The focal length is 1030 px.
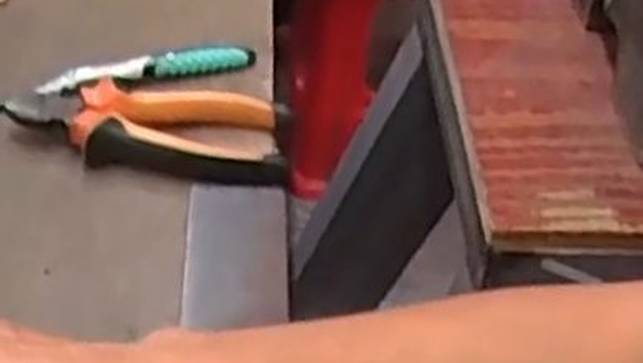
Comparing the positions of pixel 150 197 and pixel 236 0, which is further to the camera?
pixel 236 0

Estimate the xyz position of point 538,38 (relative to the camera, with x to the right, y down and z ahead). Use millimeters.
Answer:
(142, -95, 701)

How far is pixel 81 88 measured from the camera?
0.56 m

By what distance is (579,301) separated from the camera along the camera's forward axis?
40.7cm

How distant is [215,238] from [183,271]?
0.083ft

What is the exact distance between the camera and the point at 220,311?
18.97 inches

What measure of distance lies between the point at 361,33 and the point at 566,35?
810mm

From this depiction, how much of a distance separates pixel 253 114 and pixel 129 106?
0.07m

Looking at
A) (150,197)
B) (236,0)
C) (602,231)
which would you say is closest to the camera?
(150,197)

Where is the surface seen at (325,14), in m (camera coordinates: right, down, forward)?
(0.005, -0.244, 1.503)

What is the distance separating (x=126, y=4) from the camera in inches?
26.23

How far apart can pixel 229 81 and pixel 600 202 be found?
0.22 metres

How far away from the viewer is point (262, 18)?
642mm

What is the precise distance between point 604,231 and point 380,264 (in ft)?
1.24

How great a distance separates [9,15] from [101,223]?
0.19 m

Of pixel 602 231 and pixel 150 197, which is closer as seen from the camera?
pixel 150 197

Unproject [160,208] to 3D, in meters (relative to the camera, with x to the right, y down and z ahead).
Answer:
(-0.082, 0.014, 0.525)

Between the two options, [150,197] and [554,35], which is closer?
[150,197]

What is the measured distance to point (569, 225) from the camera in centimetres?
58.9

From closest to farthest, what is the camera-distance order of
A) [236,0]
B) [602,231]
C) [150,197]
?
[150,197] < [602,231] < [236,0]

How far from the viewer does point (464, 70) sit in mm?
674

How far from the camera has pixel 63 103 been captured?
1.820 ft

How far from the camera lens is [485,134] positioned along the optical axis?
63.3 cm
